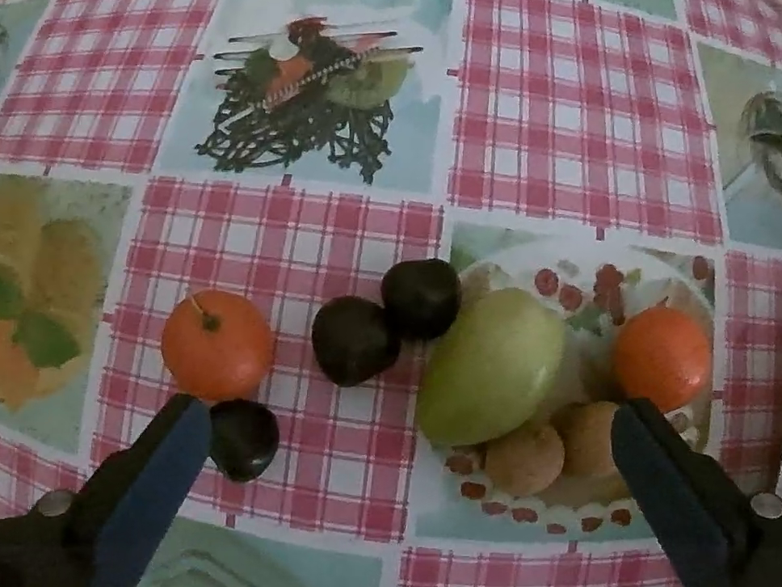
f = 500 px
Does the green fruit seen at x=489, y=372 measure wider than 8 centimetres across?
No
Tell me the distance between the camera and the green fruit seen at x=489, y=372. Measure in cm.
About 13.6 centimetres
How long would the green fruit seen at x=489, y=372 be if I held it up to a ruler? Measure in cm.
About 5.2 centimetres
